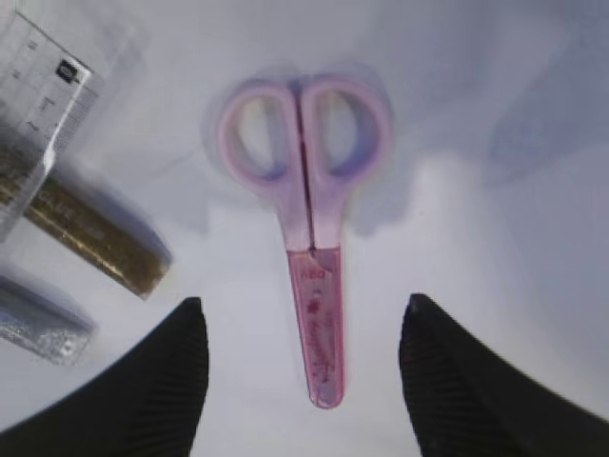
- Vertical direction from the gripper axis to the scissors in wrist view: up
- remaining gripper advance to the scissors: 40 mm
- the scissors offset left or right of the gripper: 3 mm to the right
